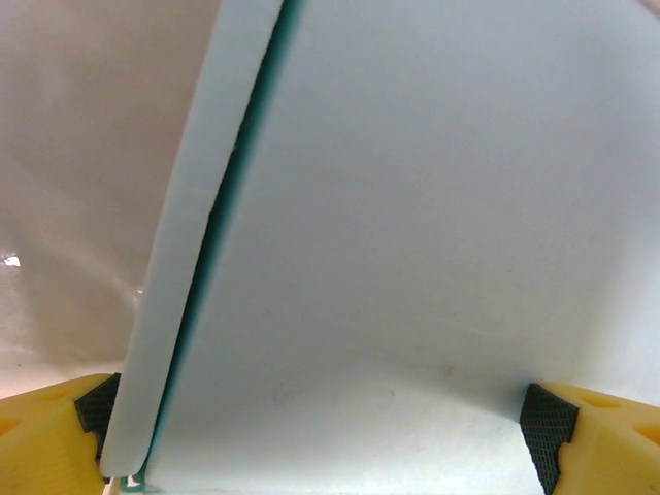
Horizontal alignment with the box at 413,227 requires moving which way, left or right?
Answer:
Right.
